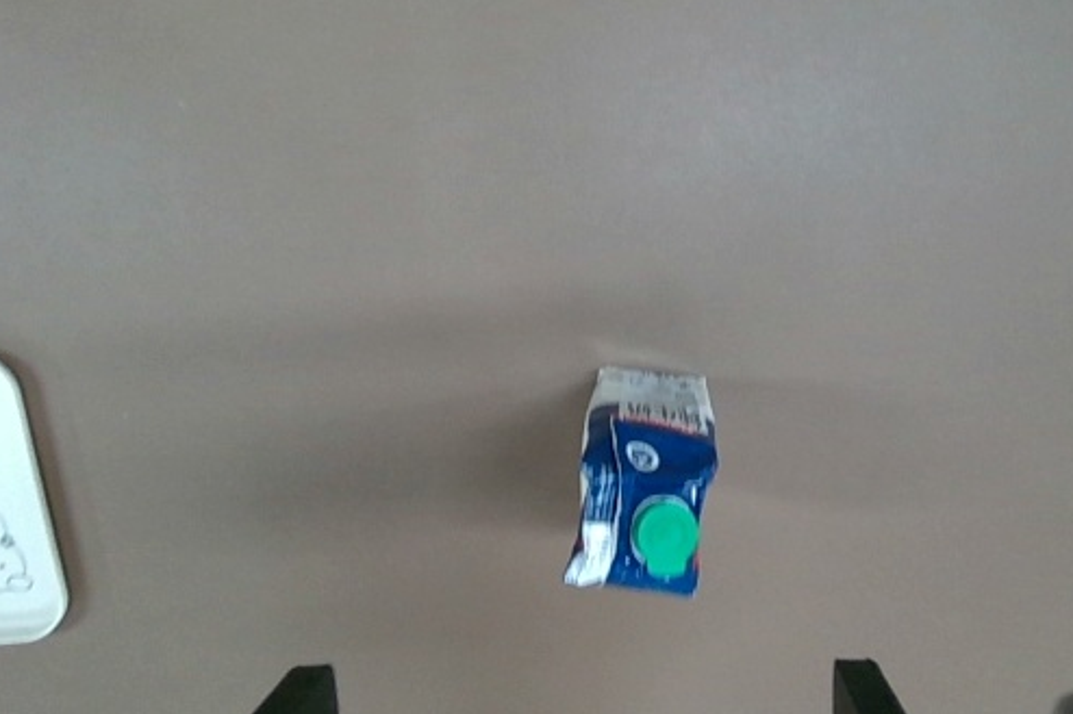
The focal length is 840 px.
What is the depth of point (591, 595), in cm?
62.6
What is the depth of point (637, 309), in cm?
58.3
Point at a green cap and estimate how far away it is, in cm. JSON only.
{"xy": [663, 528], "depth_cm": 40.0}
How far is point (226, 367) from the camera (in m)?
0.592
